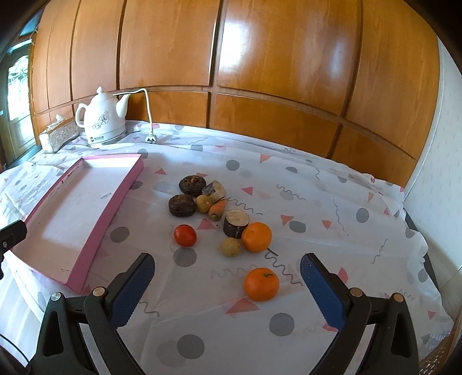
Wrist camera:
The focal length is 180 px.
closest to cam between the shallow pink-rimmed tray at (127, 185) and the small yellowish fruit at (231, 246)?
Of the shallow pink-rimmed tray at (127, 185) and the small yellowish fruit at (231, 246), the lower depth value goes to the small yellowish fruit.
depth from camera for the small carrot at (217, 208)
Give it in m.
Along the camera's viewing axis, the small carrot at (217, 208) is 0.277 metres out.
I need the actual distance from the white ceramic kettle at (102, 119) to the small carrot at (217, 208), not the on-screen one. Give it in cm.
The distance separating the white ceramic kettle at (102, 119) and the small carrot at (217, 208) is roughly 47.2 centimetres.
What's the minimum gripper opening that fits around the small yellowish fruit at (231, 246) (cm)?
Width-wise, the small yellowish fruit at (231, 246) comes in at 2.5 centimetres.
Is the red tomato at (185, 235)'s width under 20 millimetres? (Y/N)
N.
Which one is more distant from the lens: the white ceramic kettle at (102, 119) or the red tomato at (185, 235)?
Between the white ceramic kettle at (102, 119) and the red tomato at (185, 235), the more distant from the lens is the white ceramic kettle.
